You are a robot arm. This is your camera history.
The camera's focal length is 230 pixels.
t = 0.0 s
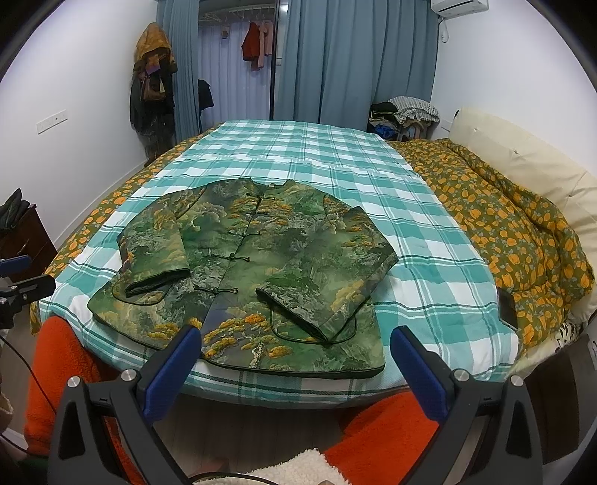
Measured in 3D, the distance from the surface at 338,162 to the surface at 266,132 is 64.0 centimetres.
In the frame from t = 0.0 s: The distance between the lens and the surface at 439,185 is 92.1 centimetres.
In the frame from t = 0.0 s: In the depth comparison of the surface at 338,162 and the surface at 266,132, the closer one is the surface at 338,162.
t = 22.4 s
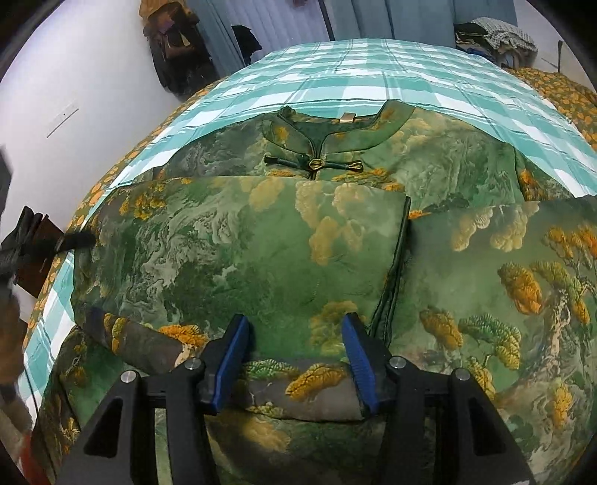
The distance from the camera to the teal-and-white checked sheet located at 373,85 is 32.8 centimetres.
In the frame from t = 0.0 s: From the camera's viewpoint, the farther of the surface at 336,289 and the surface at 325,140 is the surface at 325,140.
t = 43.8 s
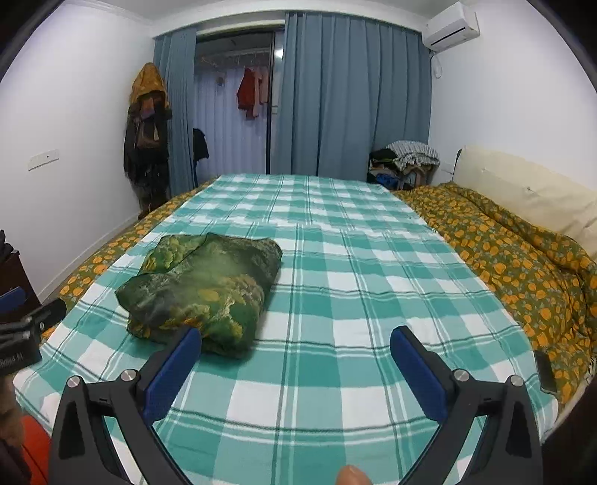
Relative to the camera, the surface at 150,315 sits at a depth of 31.9 centimetres.
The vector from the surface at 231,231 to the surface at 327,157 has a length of 217.2 centimetres.
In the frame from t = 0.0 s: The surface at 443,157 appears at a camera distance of 108.2 centimetres.
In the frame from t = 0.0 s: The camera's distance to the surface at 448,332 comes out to 37.6 centimetres.
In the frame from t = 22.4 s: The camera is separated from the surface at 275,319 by 10.7 centimetres.
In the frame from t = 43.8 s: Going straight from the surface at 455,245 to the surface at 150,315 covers 109.3 centimetres.
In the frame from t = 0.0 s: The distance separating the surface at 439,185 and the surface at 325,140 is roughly 76.0 centimetres.
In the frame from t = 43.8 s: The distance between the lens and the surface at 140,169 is 198.8 centimetres.
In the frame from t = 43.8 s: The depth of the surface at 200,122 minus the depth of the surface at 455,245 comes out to 197.1 centimetres.
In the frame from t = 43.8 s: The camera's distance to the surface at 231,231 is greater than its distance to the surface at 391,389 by 54.7 centimetres.
